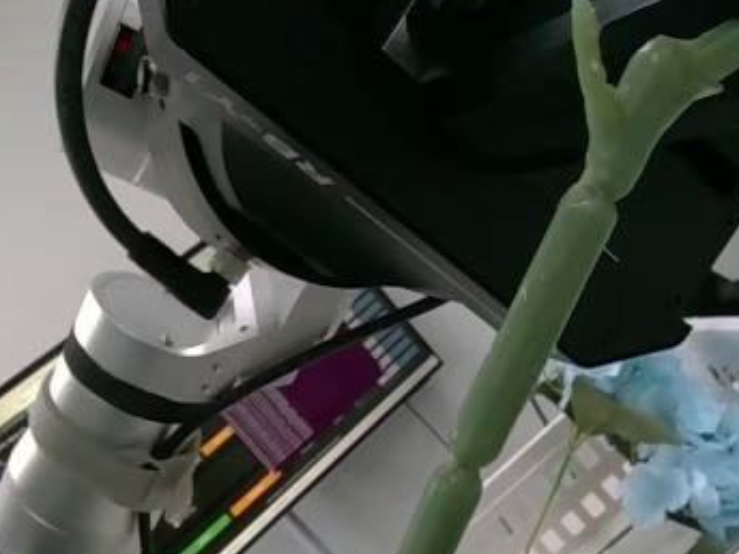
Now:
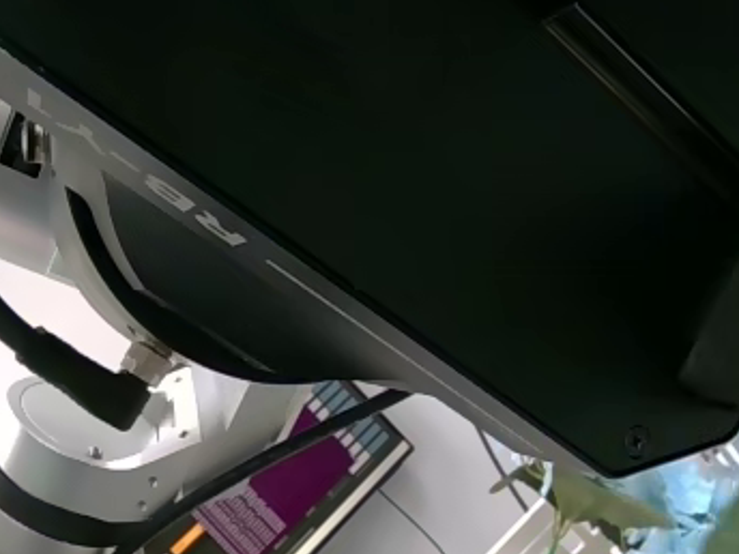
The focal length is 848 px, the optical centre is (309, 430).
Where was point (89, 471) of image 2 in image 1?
[161, 356]
